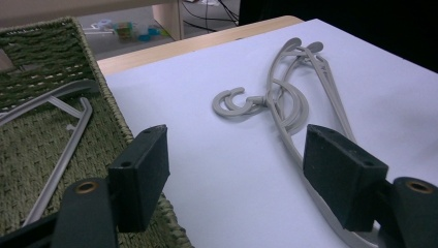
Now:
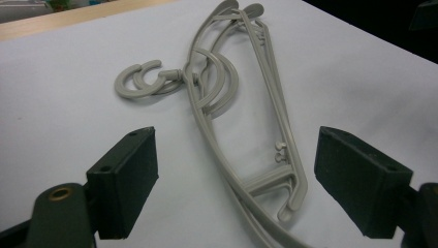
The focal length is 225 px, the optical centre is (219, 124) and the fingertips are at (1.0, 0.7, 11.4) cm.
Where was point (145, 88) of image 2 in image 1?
[236, 109]
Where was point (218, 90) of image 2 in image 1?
[294, 113]
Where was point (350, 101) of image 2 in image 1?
[407, 128]
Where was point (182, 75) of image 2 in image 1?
[266, 101]
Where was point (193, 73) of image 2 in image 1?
[273, 99]
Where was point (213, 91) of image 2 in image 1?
[292, 113]
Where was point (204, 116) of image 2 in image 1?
[287, 133]
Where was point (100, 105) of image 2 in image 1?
[204, 121]
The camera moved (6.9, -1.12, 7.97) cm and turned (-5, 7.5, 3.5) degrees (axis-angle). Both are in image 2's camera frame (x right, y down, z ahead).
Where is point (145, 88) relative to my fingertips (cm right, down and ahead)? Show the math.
Same point in image 1: (236, 109)
Lens distortion: small
Without the rotation = (236, 109) rotated by (5, -7.5, -3.5) degrees = (205, 89)
Disparity in x = 205 - 145 = 60 px
Pixels from centre = 205 - 219 = -14 px
Depth = (focal length · move right - pixels from centre · move ahead) / disparity = (225 · 6.9 - (-14) · 7.97) / 60 = (1552.5 - (-111.58)) / 60 = 1664.08 / 60 = 27.7 cm
Right of the camera = (x - centre x) · depth / focal length = (145 - 219) · 27.7 / 225 = -9.1 cm
Down from the camera = (y - centre y) · depth / focal length = (88 - 124) · 27.7 / 225 = -4.4 cm
Offset = (right, down, depth) - fingertips = (-9.1, -4.4, 27.7) - (1.0, 0.7, 11.4) = (-10.1, -5.1, 16.3) cm
Would closing now pinch that exact spot? no
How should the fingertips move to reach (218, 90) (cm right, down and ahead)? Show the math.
Same point in image 1: (294, 113)
Lens distortion: small
Without the rotation = (294, 113) rotated by (5, -7.5, -3.5) degrees = (262, 90)
Disparity in x = 262 - 218 = 44 px
Pixels from centre = 262 - 219 = 43 px
Depth = (focal length · move right - pixels from centre · move ahead) / disparity = (225 · 6.9 - 43 · 7.97) / 44 = (1552.5 - 342.71) / 44 = 1209.79 / 44 = 27.5 cm
Right of the camera = (x - centre x) · depth / focal length = (218 - 219) · 27.5 / 225 = -0.1 cm
Down from the camera = (y - centre y) · depth / focal length = (90 - 124) · 27.5 / 225 = -4.2 cm
Offset = (right, down, depth) - fingertips = (-0.1, -4.2, 27.5) - (1.0, 0.7, 11.4) = (-1.1, -4.9, 16.1) cm
Would closing now pinch that exact spot? no
